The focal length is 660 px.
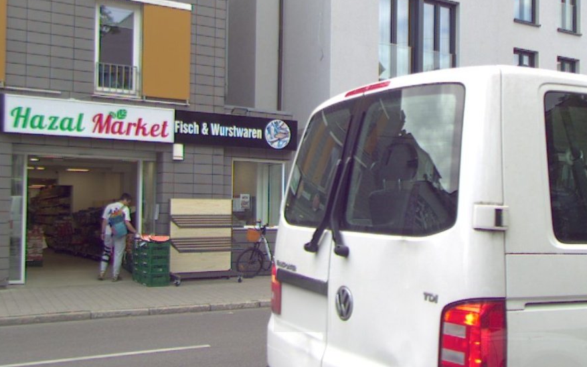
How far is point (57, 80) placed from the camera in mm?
12777

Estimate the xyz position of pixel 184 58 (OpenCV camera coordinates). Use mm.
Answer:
(-2193, -2447, 13775)

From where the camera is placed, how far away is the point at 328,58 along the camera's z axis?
15369mm

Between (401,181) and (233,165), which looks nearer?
(401,181)

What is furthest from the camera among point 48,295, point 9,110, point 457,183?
point 9,110

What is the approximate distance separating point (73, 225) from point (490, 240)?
19877 mm

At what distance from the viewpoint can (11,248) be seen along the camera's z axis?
1292 centimetres

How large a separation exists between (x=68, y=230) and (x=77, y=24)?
1007cm

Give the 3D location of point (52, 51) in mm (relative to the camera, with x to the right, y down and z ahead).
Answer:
(-4423, -2345, 12747)

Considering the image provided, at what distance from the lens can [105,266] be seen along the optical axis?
14388mm

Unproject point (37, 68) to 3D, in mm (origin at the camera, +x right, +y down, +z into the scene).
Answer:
(-4659, -2016, 12618)

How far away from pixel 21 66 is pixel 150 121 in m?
2.42

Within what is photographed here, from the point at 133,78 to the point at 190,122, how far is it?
1.36 meters

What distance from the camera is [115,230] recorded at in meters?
13.5

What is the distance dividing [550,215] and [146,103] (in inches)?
462

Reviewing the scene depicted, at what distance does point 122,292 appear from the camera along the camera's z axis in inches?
430

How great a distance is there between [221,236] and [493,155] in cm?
1195

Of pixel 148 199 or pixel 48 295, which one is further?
pixel 148 199

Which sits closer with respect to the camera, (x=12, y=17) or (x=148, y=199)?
(x=12, y=17)

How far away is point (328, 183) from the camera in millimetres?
2776

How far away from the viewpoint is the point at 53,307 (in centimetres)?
954

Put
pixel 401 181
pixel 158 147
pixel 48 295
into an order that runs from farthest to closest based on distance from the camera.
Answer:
pixel 158 147 > pixel 48 295 > pixel 401 181

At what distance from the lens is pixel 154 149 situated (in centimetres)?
1395
